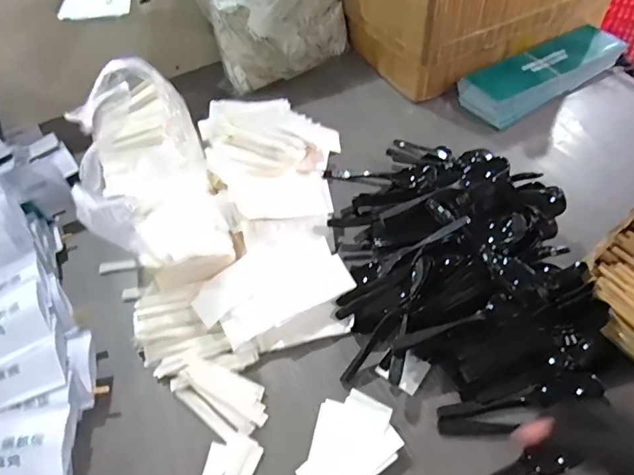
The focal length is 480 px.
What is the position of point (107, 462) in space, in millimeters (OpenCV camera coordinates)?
(-204, 219, 464)

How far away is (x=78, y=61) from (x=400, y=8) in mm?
514

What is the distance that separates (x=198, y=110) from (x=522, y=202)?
1.865 feet

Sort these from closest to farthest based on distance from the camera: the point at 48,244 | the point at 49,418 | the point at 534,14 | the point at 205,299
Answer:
the point at 49,418, the point at 205,299, the point at 48,244, the point at 534,14

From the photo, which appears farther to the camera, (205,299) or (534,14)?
(534,14)

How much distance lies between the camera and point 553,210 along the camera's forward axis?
558mm

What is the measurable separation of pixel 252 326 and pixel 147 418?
5.49 inches

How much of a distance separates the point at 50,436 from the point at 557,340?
0.489 meters

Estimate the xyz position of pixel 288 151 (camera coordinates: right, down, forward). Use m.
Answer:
(-0.038, -0.117, 0.645)

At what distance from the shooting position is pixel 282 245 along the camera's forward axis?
57.4 centimetres

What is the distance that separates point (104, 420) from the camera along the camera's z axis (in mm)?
487

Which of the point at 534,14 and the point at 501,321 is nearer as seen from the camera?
the point at 501,321

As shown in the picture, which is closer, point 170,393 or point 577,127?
point 170,393

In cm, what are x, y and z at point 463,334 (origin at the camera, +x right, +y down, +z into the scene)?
(14.8, 9.7, 48.0)

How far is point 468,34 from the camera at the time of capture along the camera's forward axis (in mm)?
697

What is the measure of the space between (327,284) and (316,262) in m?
0.033

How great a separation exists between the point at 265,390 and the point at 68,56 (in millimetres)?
622

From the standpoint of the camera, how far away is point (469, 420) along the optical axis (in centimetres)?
46.0

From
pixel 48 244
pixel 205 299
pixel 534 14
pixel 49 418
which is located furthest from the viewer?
pixel 534 14

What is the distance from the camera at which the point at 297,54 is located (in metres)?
0.820

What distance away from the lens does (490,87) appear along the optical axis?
72.8 cm

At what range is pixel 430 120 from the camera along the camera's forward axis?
29.72 inches

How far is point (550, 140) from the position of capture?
0.698 m
